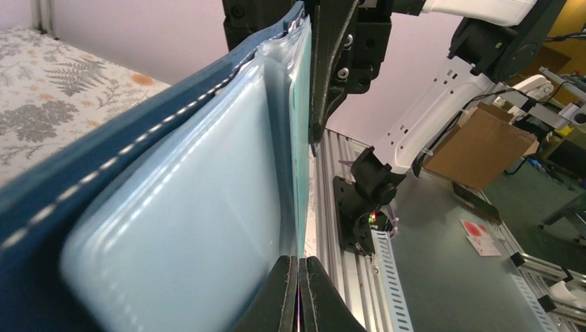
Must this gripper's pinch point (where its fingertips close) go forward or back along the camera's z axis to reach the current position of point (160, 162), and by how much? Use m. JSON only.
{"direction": "back", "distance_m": 0.038}

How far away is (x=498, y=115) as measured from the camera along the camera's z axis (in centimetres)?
81.1

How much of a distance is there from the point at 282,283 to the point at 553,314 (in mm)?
855

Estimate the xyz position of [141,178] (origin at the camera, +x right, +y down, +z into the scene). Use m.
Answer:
(-0.028, 0.002, 0.054)

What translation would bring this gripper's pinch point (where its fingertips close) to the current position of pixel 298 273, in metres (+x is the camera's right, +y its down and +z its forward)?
(-0.001, -0.005, -0.014)

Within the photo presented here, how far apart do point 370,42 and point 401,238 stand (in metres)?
0.53

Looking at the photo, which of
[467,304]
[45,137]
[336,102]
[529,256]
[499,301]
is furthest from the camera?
[529,256]

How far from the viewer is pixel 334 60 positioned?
0.479 feet

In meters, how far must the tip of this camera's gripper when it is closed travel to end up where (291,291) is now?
0.02

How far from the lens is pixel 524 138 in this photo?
853mm

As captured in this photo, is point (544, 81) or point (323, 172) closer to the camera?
point (323, 172)

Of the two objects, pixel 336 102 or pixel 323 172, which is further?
pixel 323 172

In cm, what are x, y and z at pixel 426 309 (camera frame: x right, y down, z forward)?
(22.8, 24.8, 51.0)

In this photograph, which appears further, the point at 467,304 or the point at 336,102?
the point at 467,304

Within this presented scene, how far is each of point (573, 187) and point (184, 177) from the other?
18.191ft

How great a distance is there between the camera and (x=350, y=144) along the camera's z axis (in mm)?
854

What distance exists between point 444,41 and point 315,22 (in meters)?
0.70

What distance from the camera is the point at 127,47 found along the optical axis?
72.6 cm

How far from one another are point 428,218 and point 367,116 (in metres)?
0.31

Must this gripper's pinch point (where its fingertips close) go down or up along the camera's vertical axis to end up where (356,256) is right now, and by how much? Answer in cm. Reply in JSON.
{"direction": "down", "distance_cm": 13.1}

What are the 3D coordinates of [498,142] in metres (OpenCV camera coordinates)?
(0.592, -0.065, 0.858)

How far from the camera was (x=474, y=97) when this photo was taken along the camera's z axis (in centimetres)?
43.9

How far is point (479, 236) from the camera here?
29.73 inches

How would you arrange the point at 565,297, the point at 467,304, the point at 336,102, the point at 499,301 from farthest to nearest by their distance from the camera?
the point at 565,297
the point at 499,301
the point at 467,304
the point at 336,102

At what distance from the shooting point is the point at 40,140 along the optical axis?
1.471 feet

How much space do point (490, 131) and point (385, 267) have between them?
56.0cm

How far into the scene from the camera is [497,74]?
0.40m
